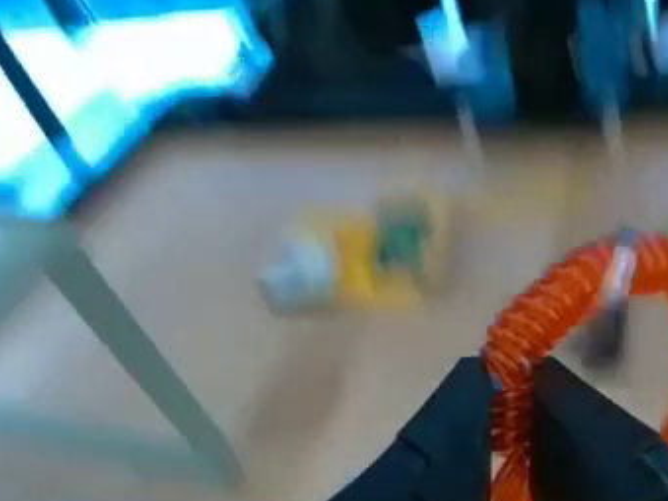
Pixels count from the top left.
Question: Pick the farther one: pixel (556, 50) or pixel (247, 450).
Answer: That's pixel (556, 50).

Question: Work out how far pixel (586, 107) is from the camera's viewpoint.
Answer: Maybe 458 millimeters.

Question: is pixel (619, 423) closer than 43 millimeters to the camera
Answer: no

Question: What's the camera's distance to pixel (215, 304)?
Answer: Estimated at 419 millimeters.

Question: Of the two, pixel (653, 324) and pixel (452, 427), which one is farther back?
Answer: Pixel (653, 324) is the more distant one.

